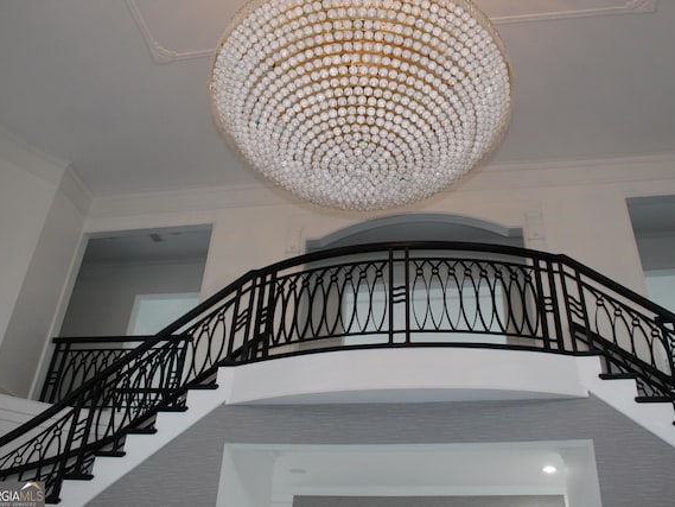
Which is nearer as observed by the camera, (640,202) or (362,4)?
(362,4)

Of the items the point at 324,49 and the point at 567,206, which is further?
the point at 567,206

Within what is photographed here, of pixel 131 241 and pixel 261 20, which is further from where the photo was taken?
pixel 131 241

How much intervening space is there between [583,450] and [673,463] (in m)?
0.69

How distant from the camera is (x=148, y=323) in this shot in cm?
1014

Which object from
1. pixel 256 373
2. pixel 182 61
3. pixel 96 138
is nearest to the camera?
pixel 256 373

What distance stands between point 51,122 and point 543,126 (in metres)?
5.73

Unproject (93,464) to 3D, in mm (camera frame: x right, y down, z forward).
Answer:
(-1965, 1699, 4615)

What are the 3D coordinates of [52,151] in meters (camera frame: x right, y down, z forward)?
(-3.53, -1.27, 7.13)

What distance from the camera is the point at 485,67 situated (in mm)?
2680

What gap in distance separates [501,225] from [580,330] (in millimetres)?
1989

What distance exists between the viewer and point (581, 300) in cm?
474

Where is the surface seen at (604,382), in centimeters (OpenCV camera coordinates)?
(200, 97, 421)

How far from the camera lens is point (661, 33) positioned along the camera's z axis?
5318 millimetres

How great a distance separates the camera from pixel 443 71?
2.61 meters

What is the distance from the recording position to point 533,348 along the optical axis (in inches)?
167

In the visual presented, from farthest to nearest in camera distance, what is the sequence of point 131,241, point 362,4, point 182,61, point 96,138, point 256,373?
point 131,241
point 96,138
point 182,61
point 256,373
point 362,4

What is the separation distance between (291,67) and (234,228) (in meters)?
5.04

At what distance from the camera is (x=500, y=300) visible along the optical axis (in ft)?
28.5

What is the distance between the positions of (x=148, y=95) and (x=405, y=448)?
15.1ft

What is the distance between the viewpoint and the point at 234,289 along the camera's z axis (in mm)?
5317

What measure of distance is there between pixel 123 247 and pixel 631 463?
7796mm

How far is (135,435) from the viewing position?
4663 millimetres
